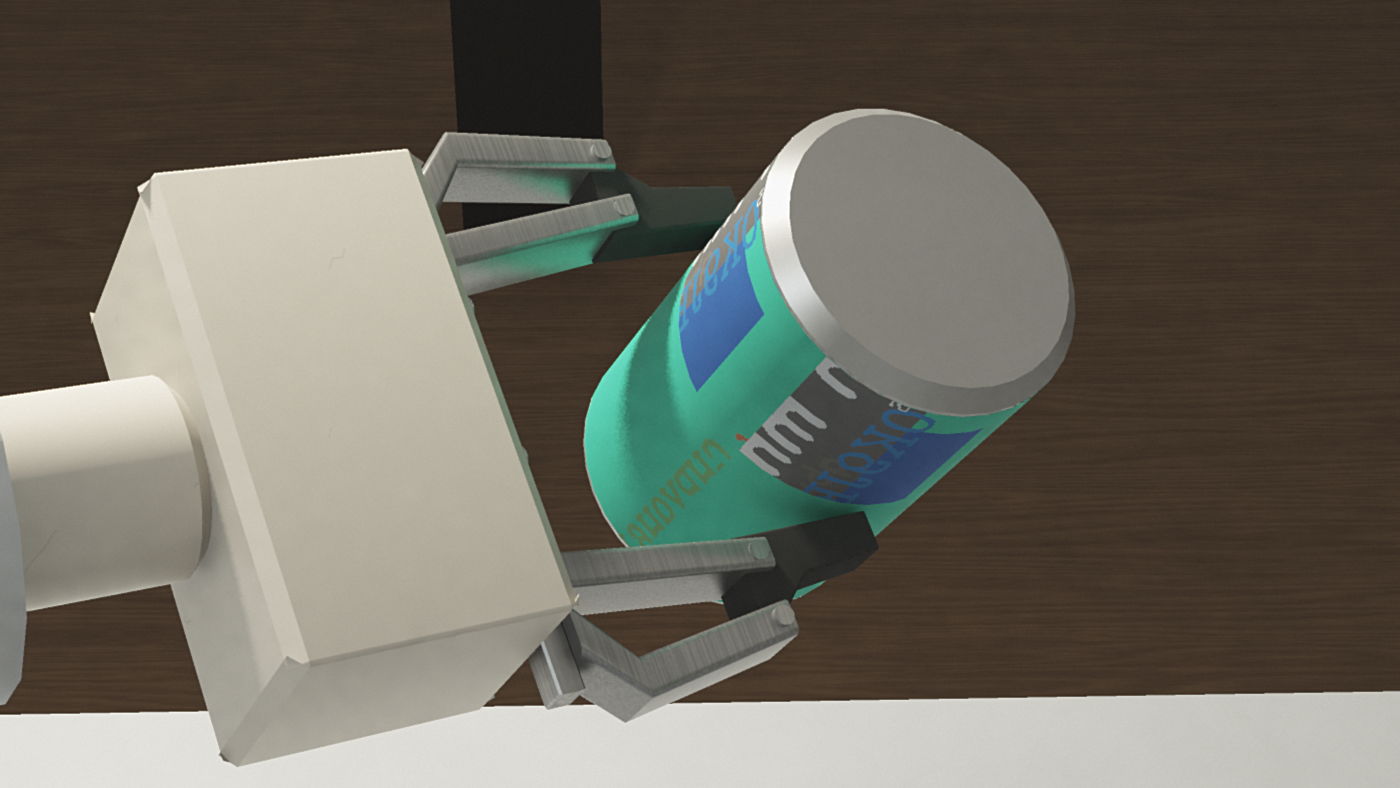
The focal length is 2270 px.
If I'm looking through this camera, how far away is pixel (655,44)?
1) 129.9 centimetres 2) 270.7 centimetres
2) 270.7 centimetres
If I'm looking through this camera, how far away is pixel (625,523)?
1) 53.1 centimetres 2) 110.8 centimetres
1) 53.1 centimetres
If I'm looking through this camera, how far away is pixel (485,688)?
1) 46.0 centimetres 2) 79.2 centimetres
1) 46.0 centimetres
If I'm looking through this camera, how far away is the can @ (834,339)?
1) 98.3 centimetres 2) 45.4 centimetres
2) 45.4 centimetres
